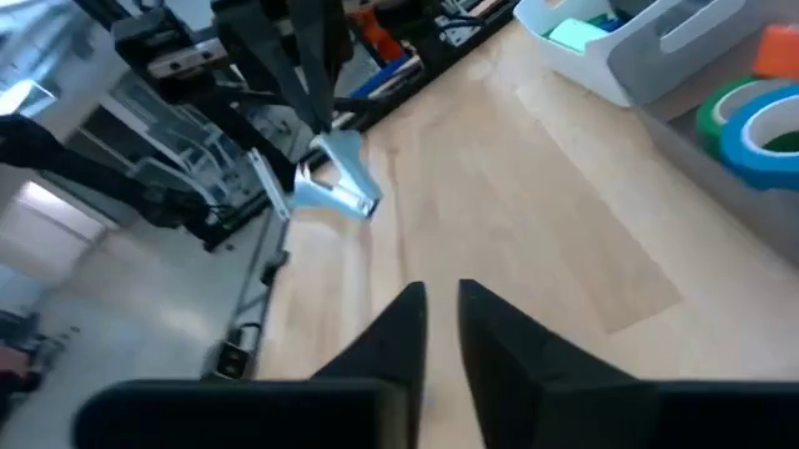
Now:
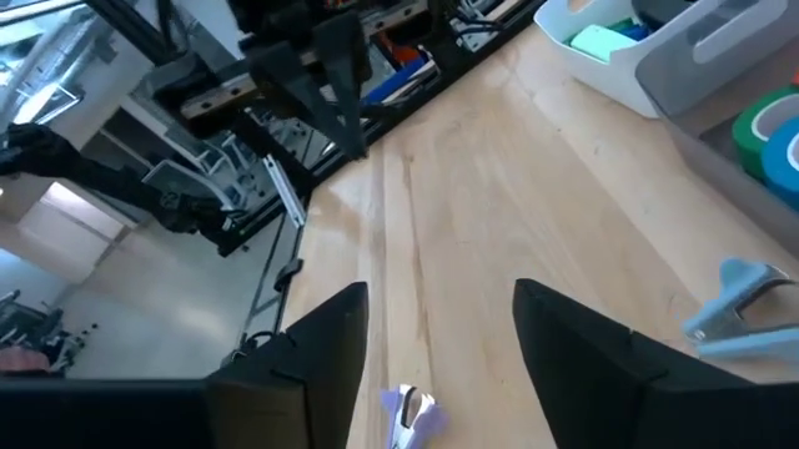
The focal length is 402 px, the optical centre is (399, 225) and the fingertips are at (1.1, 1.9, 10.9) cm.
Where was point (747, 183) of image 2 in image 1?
[709, 165]
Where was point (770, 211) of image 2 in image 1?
[731, 190]
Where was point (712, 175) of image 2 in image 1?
[678, 158]
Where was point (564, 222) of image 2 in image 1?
[544, 209]
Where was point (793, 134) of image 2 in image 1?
[749, 116]
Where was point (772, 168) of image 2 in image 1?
[731, 149]
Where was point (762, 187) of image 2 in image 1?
[723, 168]
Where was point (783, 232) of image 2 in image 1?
[742, 209]
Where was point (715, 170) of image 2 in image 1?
[682, 153]
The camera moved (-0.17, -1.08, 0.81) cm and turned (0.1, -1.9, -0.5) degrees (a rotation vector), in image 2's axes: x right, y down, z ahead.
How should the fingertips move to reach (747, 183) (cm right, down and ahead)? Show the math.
In image 1: (709, 165)
Lens distortion: small
Without the rotation = (709, 165) rotated by (-0.1, 1.9, 0.5) degrees = (731, 167)
Shift in x = 731 − 747 = -16 px
Pixels from centre = 731 − 399 = 332 px
Depth = (focal length × move right − pixels from centre × move ahead) ÷ shift = (402 × (-0.17) − 332 × 0.81) ÷ (-16) = (-68.34 − 268.92) ÷ (-16) = -337.26 ÷ (-16) = 21.1 cm
Right of the camera ≈ 18.5 cm
Down from the camera ≈ -2.2 cm
From the fingertips = (right, down, depth) − fingertips = (18.5, -2.2, 21.1) − (1.1, 1.9, 10.9) = (17.4, -4.1, 10.2) cm
Would the fingertips close on that exact spot? no
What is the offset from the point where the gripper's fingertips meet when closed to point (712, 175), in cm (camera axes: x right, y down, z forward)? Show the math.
In image 1: (678, 158)
Lens distortion: small
Without the rotation = (678, 158) rotated by (-0.1, 1.9, 0.5) degrees = (699, 160)
Shift in y = 160 − 175 = -15 px
Pixels from centre = 160 − 225 = -65 px
Depth = (focal length × move down − pixels from centre × move ahead) ÷ shift = (402 × (-1.08) − (-65) × 0.81) ÷ (-15) = (-434.16 − (-52.65)) ÷ (-15) = -381.51 ÷ (-15) = 25.4 cm
Right of the camera ≈ 20.0 cm
Down from the camera ≈ -3.2 cm
From the fingertips = (right, down, depth) − fingertips = (20.0, -3.2, 25.4) − (1.1, 1.9, 10.9) = (18.9, -5.1, 14.5) cm
Would the fingertips close on that exact spot? no
